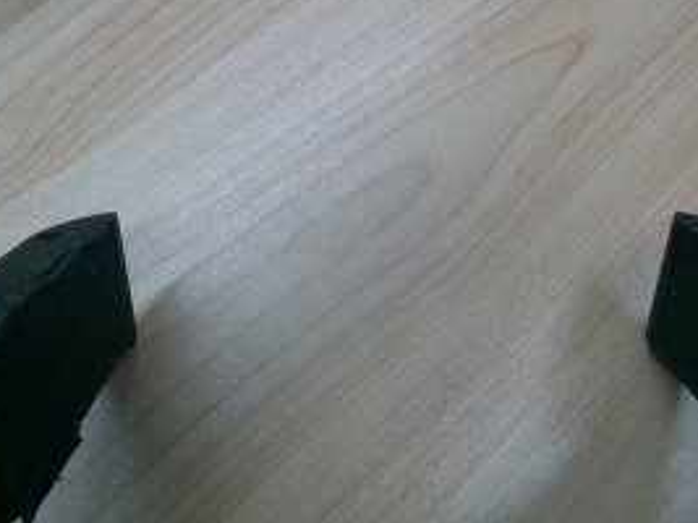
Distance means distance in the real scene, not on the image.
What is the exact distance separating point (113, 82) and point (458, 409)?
0.314ft

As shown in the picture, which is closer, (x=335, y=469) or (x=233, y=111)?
(x=335, y=469)

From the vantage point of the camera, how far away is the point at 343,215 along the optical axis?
0.109 meters

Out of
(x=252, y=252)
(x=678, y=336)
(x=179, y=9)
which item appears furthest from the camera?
(x=179, y=9)

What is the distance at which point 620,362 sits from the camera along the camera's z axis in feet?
0.324

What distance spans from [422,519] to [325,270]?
4.5cm

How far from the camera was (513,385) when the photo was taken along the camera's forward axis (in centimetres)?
9.7

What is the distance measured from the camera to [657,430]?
0.310ft

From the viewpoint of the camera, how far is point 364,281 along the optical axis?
10.4 centimetres

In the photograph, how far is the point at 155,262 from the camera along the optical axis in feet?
0.344

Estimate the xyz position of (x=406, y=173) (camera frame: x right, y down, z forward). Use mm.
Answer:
(11, -17, 112)

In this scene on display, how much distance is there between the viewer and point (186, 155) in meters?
0.113

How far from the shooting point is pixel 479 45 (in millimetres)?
124

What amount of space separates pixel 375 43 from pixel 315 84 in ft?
0.057

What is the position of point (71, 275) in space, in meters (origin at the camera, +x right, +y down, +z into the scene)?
(-0.036, 0.002, 0.074)

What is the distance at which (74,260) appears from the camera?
7.5 centimetres

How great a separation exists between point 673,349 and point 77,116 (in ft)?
0.388

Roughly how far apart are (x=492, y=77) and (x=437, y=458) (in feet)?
0.259

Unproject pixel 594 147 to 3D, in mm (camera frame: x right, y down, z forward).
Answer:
(50, -23, 115)

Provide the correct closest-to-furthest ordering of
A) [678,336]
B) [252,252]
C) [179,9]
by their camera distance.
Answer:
1. [678,336]
2. [252,252]
3. [179,9]

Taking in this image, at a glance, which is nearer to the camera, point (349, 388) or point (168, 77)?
point (349, 388)

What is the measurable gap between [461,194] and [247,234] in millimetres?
42

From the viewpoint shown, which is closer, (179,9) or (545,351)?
(545,351)
